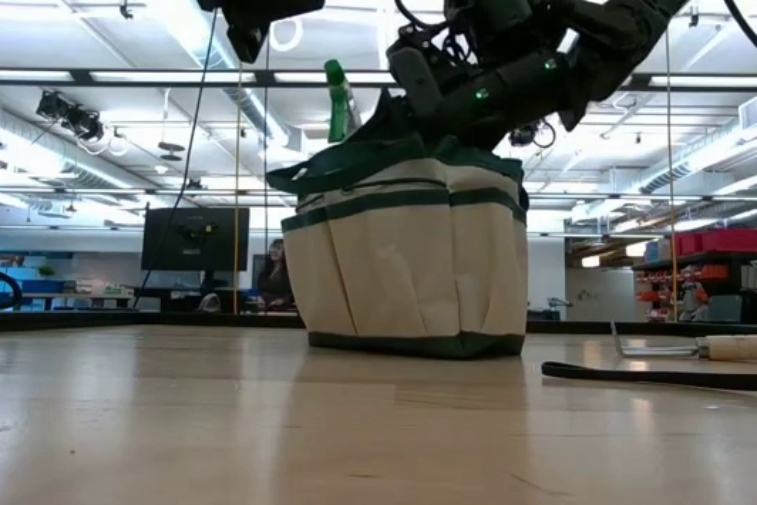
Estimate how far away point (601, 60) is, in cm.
36.9
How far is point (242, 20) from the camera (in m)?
0.409
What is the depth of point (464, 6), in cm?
39.4
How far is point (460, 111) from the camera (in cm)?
37.1
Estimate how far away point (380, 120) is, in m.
0.363
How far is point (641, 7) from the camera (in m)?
0.368
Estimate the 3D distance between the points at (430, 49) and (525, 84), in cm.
8.1
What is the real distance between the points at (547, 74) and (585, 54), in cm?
3.5
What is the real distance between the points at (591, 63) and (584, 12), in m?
0.038
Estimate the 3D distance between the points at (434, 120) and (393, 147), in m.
0.057
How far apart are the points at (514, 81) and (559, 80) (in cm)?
3.7
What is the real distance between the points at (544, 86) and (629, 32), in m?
0.072
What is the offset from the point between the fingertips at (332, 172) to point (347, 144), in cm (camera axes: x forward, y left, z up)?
-3.2, -1.7, 1.7
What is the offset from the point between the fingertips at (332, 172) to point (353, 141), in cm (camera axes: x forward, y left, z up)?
-3.4, -2.1, 1.9
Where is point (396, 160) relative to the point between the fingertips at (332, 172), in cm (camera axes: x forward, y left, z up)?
-4.1, -5.5, 0.3
